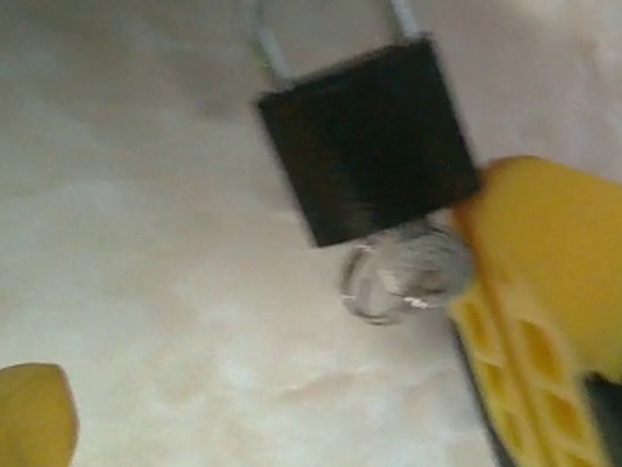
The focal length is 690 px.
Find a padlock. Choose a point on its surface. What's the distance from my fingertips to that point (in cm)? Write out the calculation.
Where the fingertips would meet: at (398, 404), depth ≈ 9.4 cm
Padlock: at (366, 140), depth ≈ 11.1 cm
Forward = object depth - fingertip depth = 11.1 - 9.4 = 1.7 cm
Right of the fingertips ≈ -0.5 cm
Down from the fingertips ≈ -3.6 cm
Distance = √(forward² + right² + down²) = √(1.7² + (-0.5)² + (-3.6)²) = 4.0 cm
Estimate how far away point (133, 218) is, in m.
0.131
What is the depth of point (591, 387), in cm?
9.7
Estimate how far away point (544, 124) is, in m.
0.226
